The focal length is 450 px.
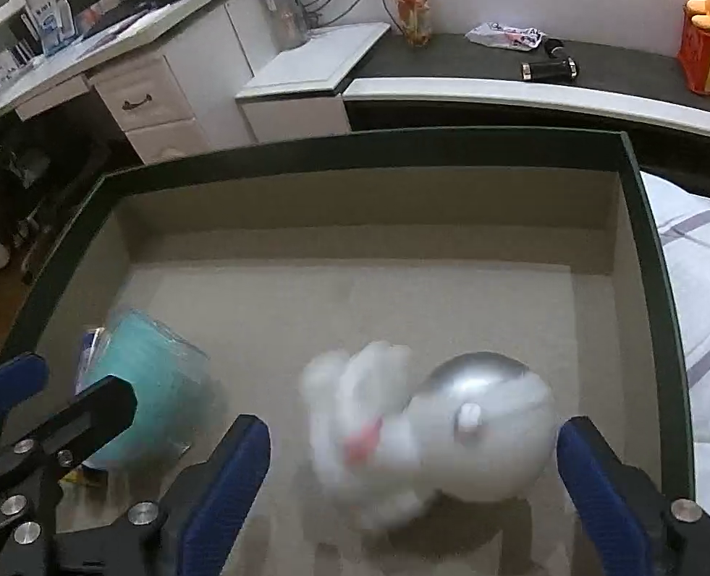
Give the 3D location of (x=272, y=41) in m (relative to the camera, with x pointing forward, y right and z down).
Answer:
(1.118, -0.252, -0.697)

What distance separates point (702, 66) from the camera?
2.130 feet

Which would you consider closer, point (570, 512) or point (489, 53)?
point (570, 512)

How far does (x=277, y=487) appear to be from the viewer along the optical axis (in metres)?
0.15

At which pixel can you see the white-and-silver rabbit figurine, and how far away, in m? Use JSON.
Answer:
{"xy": [441, 434], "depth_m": 0.103}

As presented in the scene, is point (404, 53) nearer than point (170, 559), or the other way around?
point (170, 559)

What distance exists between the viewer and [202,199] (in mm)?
230

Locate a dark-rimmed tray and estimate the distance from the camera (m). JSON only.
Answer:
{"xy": [658, 275], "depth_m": 0.108}

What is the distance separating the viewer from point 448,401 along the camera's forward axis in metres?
0.10

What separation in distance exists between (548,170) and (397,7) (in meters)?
1.15

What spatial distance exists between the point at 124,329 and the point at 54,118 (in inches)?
70.44

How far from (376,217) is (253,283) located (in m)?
0.07

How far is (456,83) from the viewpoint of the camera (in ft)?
2.86

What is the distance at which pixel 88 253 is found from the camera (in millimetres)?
227

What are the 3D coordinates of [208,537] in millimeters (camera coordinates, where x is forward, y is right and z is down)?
(74, -30, 47)

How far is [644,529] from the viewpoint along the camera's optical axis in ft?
0.19

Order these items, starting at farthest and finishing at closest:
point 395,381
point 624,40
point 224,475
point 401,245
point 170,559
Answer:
point 624,40, point 401,245, point 395,381, point 224,475, point 170,559

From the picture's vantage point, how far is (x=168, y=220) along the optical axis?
9.77 inches

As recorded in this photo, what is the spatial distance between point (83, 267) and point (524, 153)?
236 mm
